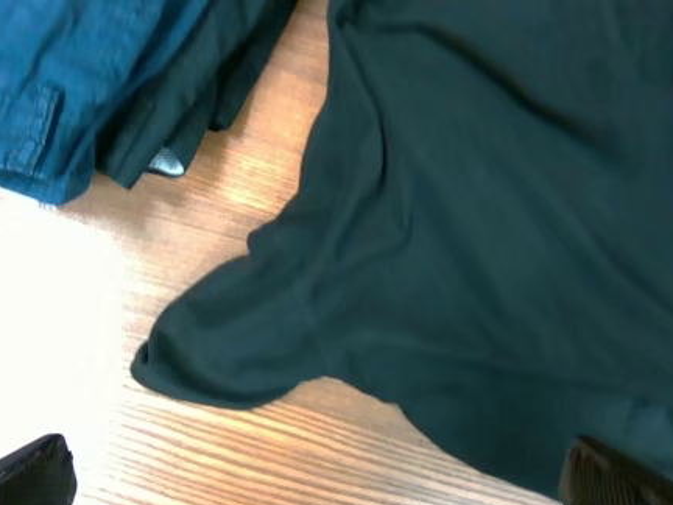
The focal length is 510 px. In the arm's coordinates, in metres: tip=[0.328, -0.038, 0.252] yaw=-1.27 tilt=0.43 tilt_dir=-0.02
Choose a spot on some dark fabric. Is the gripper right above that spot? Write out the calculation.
Dark fabric: pixel (190, 100)
Spot straight below the gripper: (267, 312)
Offset right in the image ≈ -0.045 m
Offset up in the image ≈ 0.127 m
Image right, in the arm's axes = (cos(yaw), sin(yaw)) = (cos(-1.27), sin(-1.27)) = (0.296, -0.955)
Image up, in the arm's axes = (-sin(yaw), cos(yaw)) = (0.955, 0.296)
Move = offset right × image right + offset up × image up = -0.045 × (0.296, -0.955) + 0.127 × (0.955, 0.296) = (0.108, 0.081) m
Goal = tip + move = (0.328, -0.038) + (0.108, 0.081) = (0.436, 0.043) m
Distance to move = √(0.108² + 0.081²) = 0.135 m
Lined up (within 0.02 m)? 0.135 ≥ 0.02, so no
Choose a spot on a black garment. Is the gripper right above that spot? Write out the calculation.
Black garment: pixel (530, 262)
Spot straight below the gripper: (267, 312)
Offset right in the image ≈ 0.196 m
Offset up in the image ≈ 0.034 m
Image right, in the arm's axes = (cos(yaw), sin(yaw)) = (cos(-1.27), sin(-1.27)) = (0.296, -0.955)
Image up, in the arm's axes = (-sin(yaw), cos(yaw)) = (0.955, 0.296)
Move = offset right × image right + offset up × image up = 0.196 × (0.296, -0.955) + 0.034 × (0.955, 0.296) = (0.090, -0.177) m
Goal = tip + move = (0.328, -0.038) + (0.090, -0.177) = (0.418, -0.215) m
Distance to move = √(0.090² + (-0.177)²) = 0.199 m
Lined up (within 0.02 m)? 0.199 ≥ 0.02, so no
